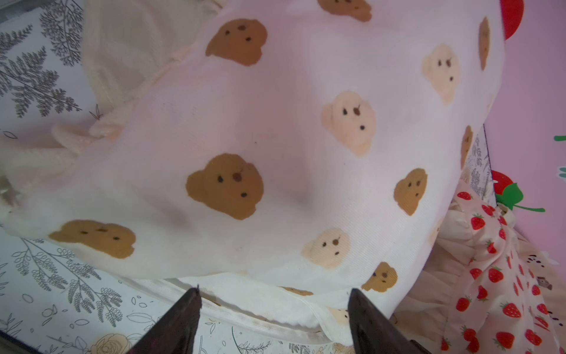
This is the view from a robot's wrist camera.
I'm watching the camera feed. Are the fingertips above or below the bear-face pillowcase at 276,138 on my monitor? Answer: Below
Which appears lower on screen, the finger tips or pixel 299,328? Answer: Pixel 299,328
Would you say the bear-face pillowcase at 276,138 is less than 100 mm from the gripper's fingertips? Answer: Yes
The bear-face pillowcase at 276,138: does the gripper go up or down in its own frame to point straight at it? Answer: Up
